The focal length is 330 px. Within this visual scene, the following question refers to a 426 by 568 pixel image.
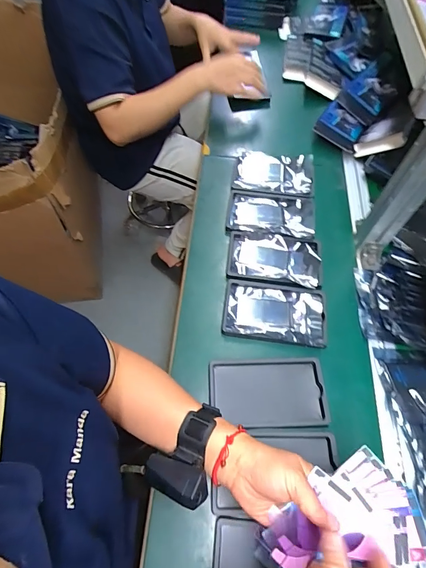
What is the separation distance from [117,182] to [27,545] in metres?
0.99

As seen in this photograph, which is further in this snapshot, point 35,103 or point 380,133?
point 35,103

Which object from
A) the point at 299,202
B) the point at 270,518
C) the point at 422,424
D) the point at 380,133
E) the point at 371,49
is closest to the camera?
the point at 270,518

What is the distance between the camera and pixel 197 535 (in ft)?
1.28

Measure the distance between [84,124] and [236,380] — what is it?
806 mm

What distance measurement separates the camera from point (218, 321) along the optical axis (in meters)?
0.52

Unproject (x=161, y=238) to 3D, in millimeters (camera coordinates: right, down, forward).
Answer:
(-218, -194, 1414)

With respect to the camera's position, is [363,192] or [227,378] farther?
[363,192]

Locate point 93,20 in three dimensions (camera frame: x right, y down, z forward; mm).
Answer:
(-231, -508, 643)

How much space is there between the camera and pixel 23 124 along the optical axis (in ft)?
4.36

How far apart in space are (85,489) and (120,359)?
0.17 meters

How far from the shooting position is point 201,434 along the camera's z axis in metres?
0.36

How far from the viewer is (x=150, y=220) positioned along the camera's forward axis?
1453 millimetres

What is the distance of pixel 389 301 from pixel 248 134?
50.4 centimetres

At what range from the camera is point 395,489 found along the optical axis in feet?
1.06

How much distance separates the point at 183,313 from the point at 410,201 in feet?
1.23

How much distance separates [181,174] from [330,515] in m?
0.90

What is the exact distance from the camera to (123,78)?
2.263 feet

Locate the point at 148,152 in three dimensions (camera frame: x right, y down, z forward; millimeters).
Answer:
(-187, -382, 968)

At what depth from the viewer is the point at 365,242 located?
56.4 centimetres

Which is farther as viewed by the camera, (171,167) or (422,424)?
(171,167)

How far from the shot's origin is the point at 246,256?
57.9 cm

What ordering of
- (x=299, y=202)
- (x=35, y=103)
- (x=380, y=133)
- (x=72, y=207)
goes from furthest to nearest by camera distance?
1. (x=35, y=103)
2. (x=72, y=207)
3. (x=380, y=133)
4. (x=299, y=202)
